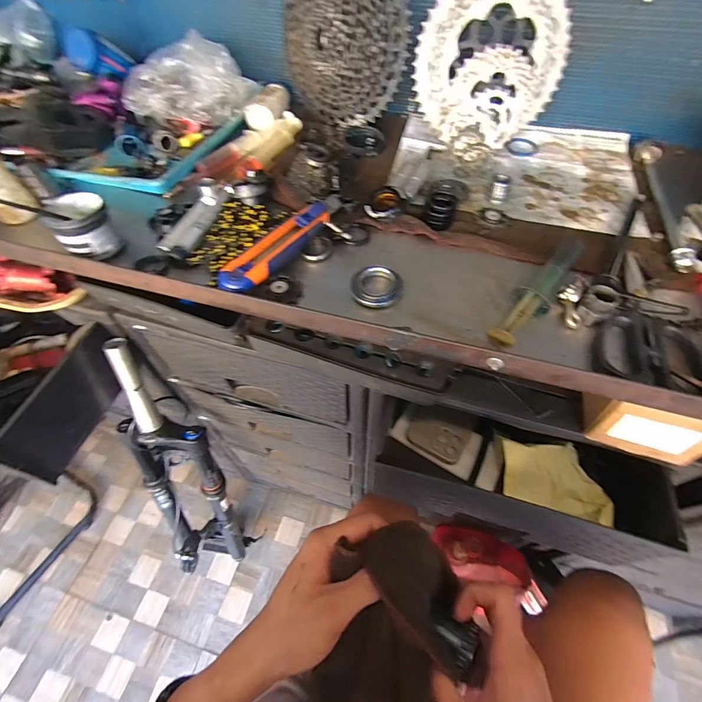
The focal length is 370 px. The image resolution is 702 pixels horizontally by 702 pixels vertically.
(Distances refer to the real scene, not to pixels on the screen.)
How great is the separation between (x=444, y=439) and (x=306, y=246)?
32.1 centimetres

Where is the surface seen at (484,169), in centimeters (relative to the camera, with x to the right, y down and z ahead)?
(17.2, -23.3, 46.9)

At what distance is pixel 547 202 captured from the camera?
43.5 cm

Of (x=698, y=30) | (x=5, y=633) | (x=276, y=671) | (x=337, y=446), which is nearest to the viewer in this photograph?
(x=276, y=671)

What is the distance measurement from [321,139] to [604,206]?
0.373m

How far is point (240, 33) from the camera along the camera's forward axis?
0.543 meters

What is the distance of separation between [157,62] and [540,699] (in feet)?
2.607

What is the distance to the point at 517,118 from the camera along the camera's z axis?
466 mm

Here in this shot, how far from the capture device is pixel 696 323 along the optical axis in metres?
0.329

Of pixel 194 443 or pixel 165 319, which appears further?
pixel 194 443

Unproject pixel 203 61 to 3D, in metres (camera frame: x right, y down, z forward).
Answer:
(-0.203, -0.397, 0.501)

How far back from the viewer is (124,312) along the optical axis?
51.2 cm

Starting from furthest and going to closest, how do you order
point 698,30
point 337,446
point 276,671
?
point 337,446, point 698,30, point 276,671

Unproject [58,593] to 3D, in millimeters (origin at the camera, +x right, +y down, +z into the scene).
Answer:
(-771, 640, 964)

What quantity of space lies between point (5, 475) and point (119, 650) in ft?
1.672

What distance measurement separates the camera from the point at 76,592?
963 millimetres

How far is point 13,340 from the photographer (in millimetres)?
639

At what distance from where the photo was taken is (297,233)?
0.378 meters

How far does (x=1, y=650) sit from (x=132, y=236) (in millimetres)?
1092

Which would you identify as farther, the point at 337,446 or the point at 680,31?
the point at 337,446

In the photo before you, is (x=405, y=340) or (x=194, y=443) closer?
(x=405, y=340)

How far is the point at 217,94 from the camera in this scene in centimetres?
49.0

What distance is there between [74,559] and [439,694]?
45.81 inches
